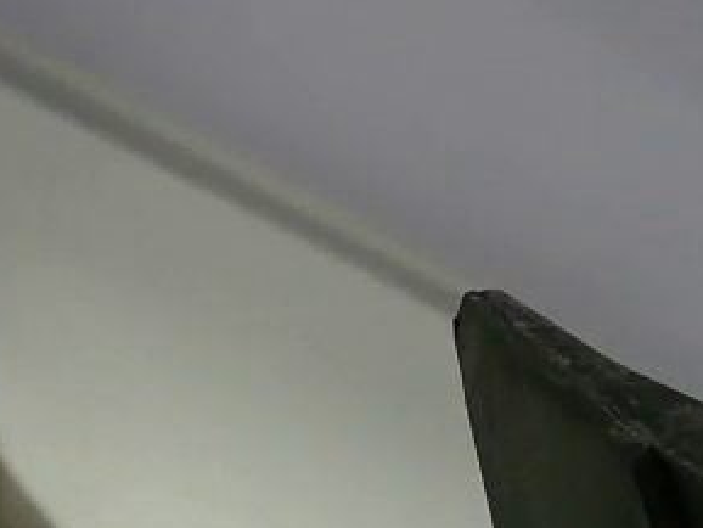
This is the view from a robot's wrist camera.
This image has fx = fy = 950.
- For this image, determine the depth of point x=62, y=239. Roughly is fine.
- I'd say 548 mm.
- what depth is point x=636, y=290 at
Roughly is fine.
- Maybe 688 mm.
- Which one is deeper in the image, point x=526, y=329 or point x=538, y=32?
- Point x=538, y=32, it's more distant.
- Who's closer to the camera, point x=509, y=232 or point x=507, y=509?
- Looks like point x=507, y=509.
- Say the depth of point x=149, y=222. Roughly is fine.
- Its depth is about 587 mm.
